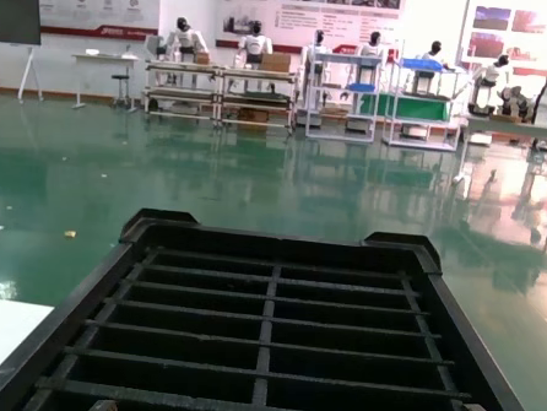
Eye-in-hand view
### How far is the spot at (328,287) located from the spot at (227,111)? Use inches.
Looks like 247.0in.

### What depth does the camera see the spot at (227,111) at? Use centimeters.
657.9cm.

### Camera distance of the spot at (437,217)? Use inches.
The spot at (437,217) sits about 146.4in away.

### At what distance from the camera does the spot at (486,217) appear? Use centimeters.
It's 386.0cm away.

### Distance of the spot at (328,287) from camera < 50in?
yes

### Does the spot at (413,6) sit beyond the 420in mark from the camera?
no

